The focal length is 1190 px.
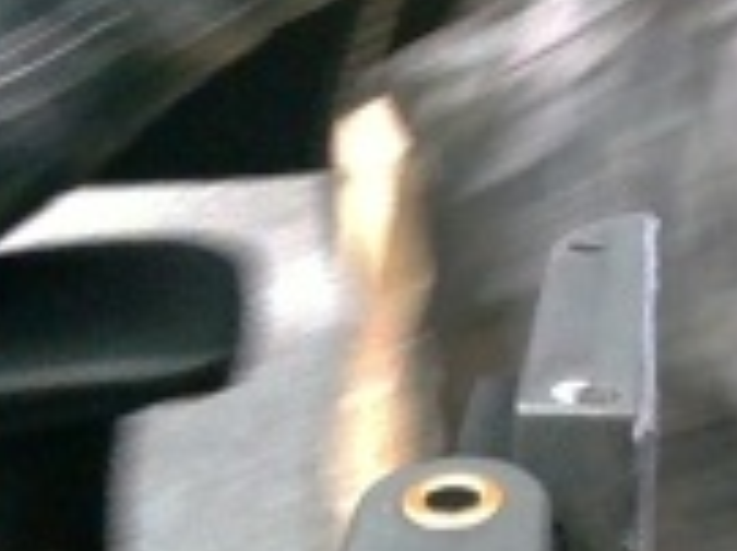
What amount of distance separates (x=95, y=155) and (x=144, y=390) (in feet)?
0.290

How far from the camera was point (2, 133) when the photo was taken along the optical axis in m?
0.428

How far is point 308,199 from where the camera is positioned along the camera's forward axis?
1488 mm

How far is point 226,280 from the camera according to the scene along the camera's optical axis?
0.490 meters

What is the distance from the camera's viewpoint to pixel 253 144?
1384 millimetres

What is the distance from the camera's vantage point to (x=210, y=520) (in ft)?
4.089

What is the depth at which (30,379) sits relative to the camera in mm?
469

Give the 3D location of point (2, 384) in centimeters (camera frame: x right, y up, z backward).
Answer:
(-12.8, -3.9, -47.0)

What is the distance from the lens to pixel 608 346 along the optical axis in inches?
3.36

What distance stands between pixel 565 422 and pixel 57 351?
419 mm

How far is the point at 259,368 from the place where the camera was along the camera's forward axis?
1.389 meters

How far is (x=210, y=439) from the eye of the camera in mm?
1331

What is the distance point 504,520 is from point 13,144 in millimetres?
385

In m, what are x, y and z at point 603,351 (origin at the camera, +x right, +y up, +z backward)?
(0.017, -0.006, -0.085)

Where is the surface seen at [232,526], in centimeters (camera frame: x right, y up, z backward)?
(-12.6, -24.6, -123.5)
